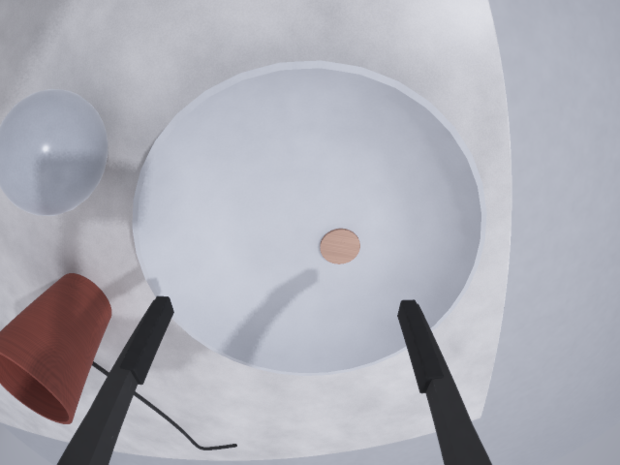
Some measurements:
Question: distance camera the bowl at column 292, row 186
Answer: 6.7 inches

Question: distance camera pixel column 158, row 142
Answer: 4.8 inches

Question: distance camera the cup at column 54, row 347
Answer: 5.7 inches

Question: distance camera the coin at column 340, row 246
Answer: 7.3 inches

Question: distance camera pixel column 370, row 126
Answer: 5.7 inches

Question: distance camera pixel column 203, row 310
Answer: 7.2 inches

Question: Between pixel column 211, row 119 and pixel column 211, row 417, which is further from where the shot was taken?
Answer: Pixel column 211, row 417

